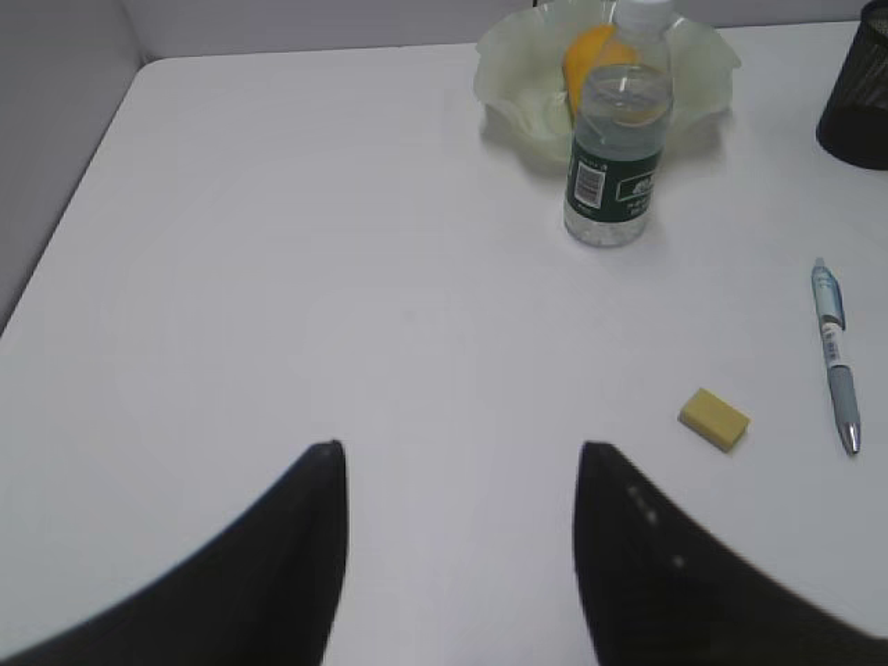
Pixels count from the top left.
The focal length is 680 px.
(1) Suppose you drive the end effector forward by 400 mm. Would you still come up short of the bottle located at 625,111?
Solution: no
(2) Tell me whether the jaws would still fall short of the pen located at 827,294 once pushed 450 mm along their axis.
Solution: no
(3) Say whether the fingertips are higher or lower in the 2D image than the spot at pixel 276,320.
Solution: lower
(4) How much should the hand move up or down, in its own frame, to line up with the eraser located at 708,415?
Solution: down by 118 mm
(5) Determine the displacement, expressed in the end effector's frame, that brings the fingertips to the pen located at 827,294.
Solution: right by 240 mm, then down by 73 mm, then forward by 316 mm
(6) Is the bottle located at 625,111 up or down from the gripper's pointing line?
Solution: up
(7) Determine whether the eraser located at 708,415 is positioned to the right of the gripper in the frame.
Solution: yes
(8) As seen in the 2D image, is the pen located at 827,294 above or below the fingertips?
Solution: above
